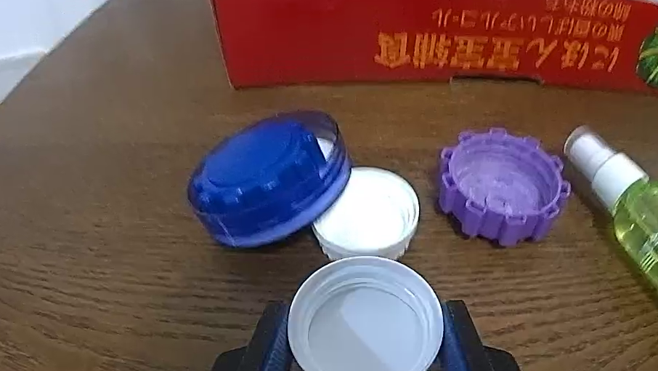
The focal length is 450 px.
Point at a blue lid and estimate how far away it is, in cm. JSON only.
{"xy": [269, 179], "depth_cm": 15.6}
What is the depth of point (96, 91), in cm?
26.4
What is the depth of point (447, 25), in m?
0.227
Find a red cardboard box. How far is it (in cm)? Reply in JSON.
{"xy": [455, 41], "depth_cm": 23.5}
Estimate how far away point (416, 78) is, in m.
0.255
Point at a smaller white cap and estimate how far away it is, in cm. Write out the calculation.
Position in the image: (367, 222)
Edges: (338, 198), (408, 248)
Size in pixels = sqrt((408 - 338)**2 + (248 - 198)**2) = 86 px
True size ~ 3.2 cm
Distance = focal length * true size / size in pixels = 450 * 3.2 / 86 = 16.7 cm
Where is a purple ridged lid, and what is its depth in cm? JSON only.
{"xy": [505, 186], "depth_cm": 17.9}
